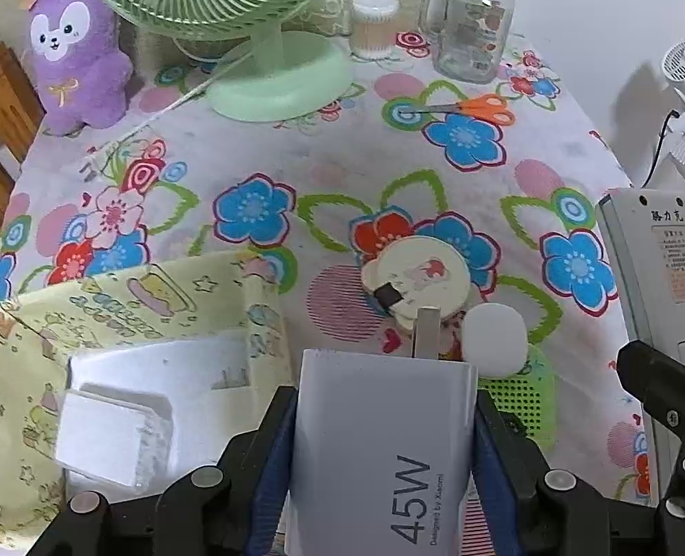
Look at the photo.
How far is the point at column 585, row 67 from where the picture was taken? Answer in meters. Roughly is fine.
approx. 0.59 m
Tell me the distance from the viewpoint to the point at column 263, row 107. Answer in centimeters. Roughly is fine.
approx. 41 cm
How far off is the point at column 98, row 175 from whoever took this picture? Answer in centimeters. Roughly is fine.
approx. 40 cm
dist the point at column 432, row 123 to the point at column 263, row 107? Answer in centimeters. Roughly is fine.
approx. 18 cm
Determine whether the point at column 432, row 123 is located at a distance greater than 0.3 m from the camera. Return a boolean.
true
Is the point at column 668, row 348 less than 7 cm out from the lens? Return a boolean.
false
